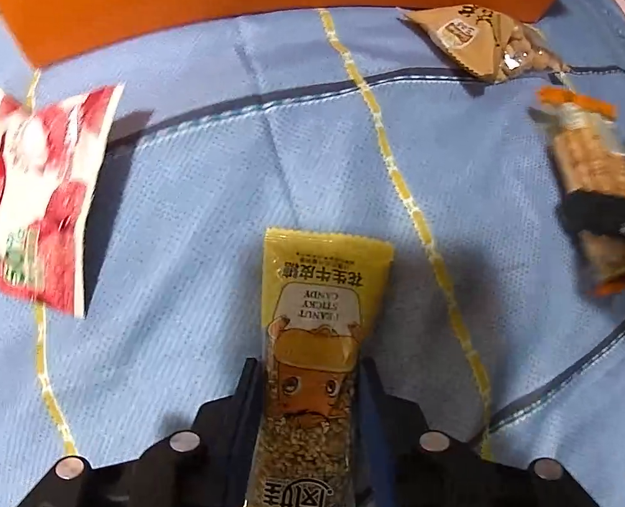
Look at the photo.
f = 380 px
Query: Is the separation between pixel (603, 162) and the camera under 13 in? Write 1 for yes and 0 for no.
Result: 1
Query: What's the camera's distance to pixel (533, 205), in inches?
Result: 6.7
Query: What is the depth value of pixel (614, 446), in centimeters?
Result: 14.2
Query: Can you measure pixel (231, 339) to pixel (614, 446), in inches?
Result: 8.3
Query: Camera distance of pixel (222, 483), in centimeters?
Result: 6.5
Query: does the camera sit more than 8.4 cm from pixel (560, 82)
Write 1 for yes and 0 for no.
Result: 1
